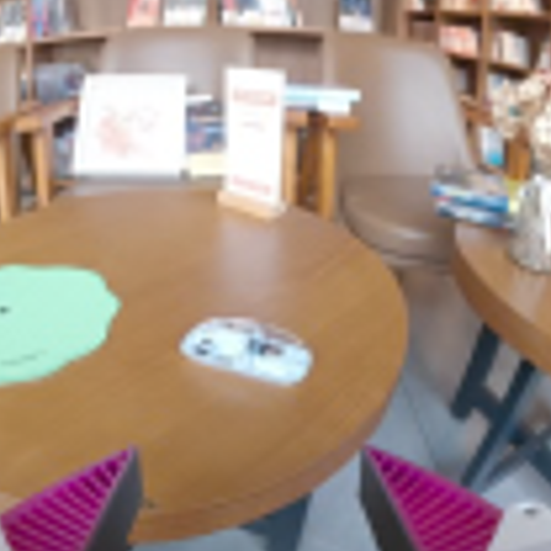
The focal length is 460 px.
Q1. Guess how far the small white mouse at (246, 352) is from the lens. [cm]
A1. 40.6

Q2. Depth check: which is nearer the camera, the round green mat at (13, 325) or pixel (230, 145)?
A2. round green mat at (13, 325)

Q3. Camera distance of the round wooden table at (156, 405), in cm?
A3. 36.1

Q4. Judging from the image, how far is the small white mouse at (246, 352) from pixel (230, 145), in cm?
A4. 40.2

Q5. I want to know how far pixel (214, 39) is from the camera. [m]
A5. 1.212

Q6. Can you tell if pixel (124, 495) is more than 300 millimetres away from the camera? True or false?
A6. False

